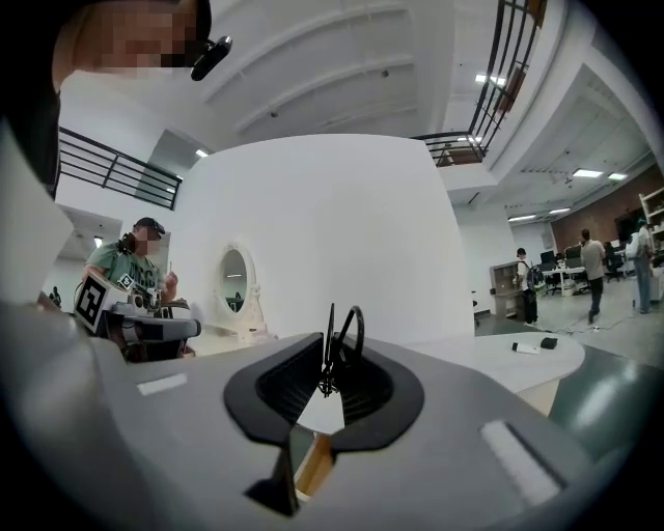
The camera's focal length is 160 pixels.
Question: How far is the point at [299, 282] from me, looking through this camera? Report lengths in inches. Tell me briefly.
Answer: Maybe 41.3 inches.

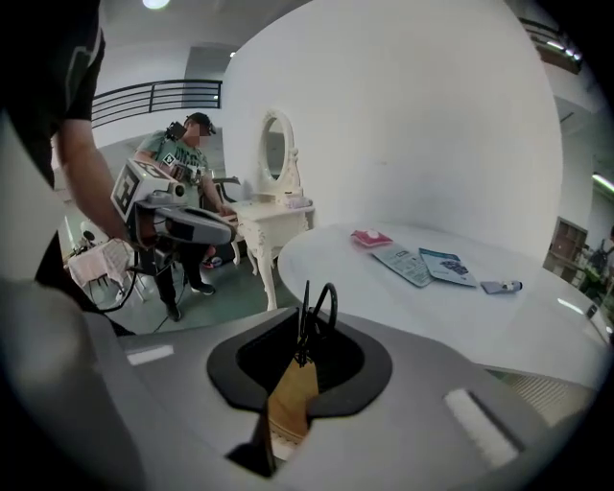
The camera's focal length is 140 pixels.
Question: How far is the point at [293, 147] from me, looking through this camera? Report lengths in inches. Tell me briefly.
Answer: Maybe 38.4 inches.

